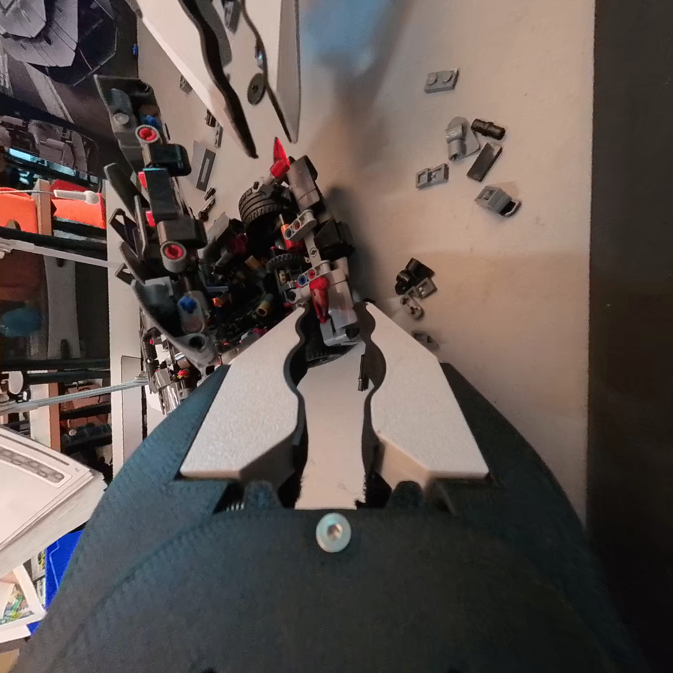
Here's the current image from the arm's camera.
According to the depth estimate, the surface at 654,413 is 10 cm from the camera.
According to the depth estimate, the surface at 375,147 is 18 cm from the camera.
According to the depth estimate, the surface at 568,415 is 12 cm from the camera.
